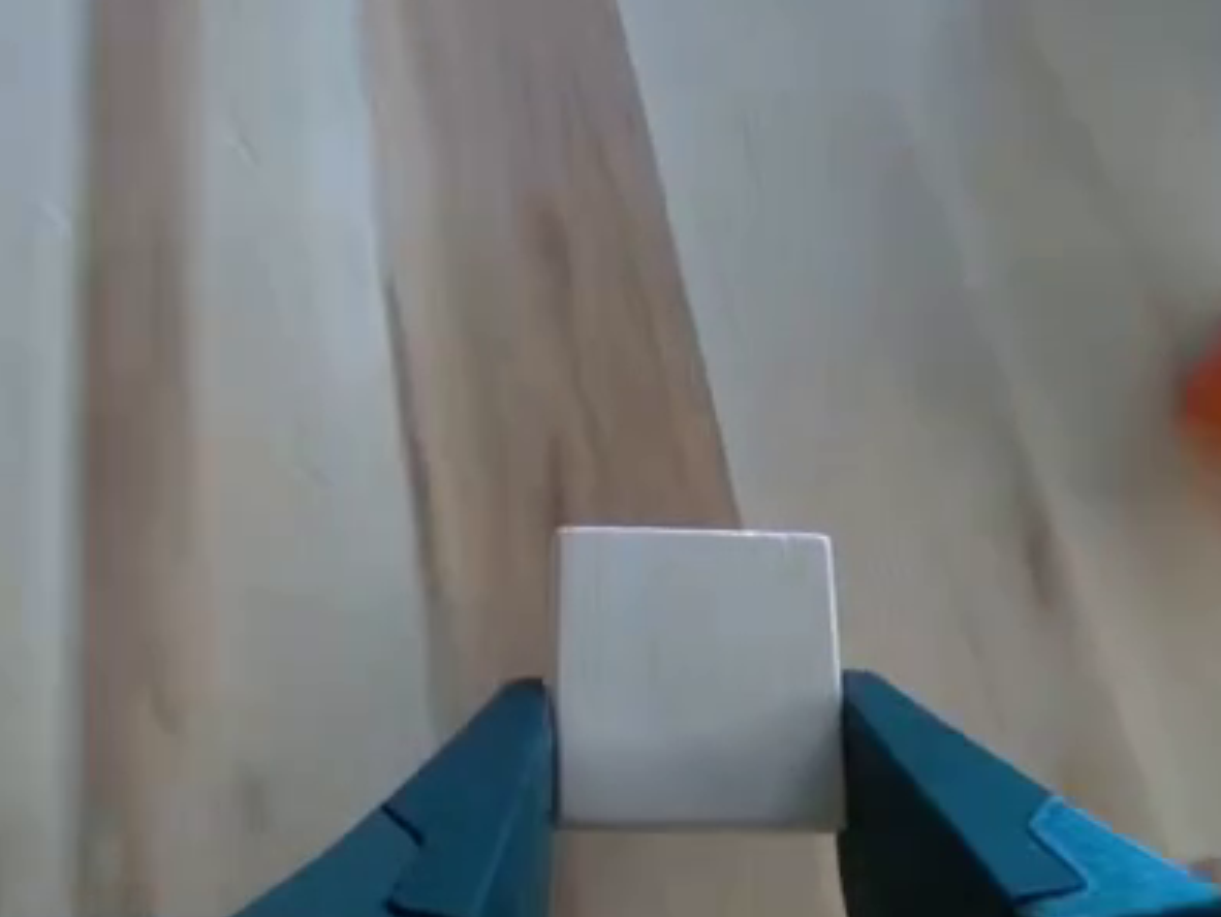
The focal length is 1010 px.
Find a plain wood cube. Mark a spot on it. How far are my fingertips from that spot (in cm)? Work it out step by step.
Where the fingertips would meet: at (684, 722), depth ≈ 10.9 cm
Plain wood cube: at (695, 720), depth ≈ 9.7 cm
Forward = object depth - fingertip depth = 9.7 - 10.9 = -1.2 cm
Right of the fingertips ≈ 0.0 cm
Down from the fingertips ≈ -0.2 cm
Distance = √(forward² + right² + down²) = √((-1.2)² + 0.0² + (-0.2)²) = 1.2 cm
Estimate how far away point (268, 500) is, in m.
0.133
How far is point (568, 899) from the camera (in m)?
0.117
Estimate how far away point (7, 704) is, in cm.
12.1
